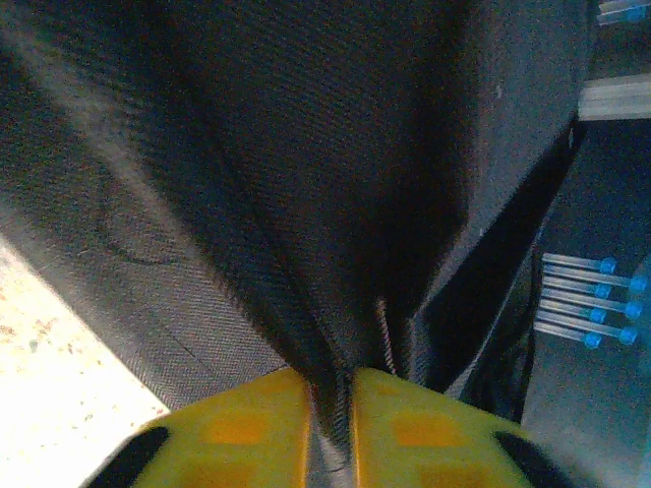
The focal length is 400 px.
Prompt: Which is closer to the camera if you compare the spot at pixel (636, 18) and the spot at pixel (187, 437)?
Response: The spot at pixel (187, 437).

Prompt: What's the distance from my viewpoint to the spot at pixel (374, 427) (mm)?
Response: 64 mm.

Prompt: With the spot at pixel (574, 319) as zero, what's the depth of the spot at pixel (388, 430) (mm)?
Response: -534 mm.

